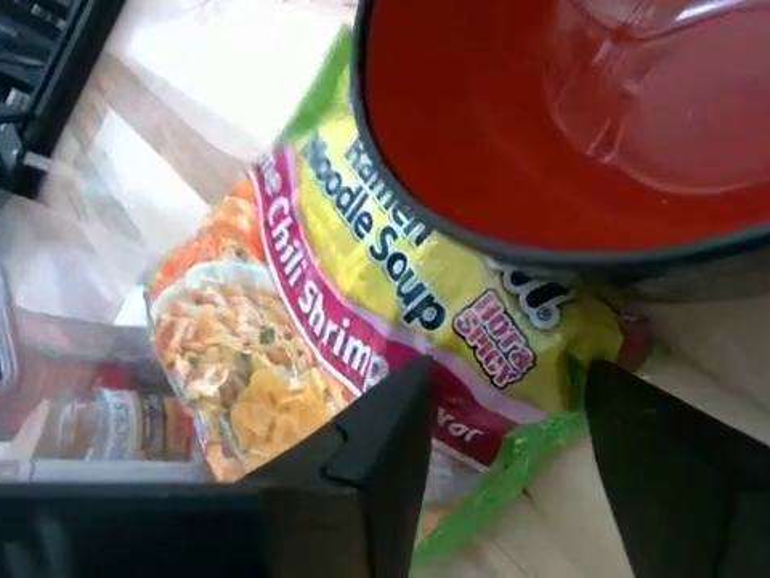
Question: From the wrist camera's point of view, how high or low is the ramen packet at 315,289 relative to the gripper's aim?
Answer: up 10 millimeters

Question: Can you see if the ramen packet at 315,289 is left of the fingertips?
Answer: yes

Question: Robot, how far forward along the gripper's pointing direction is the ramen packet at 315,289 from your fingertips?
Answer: approximately 28 millimeters

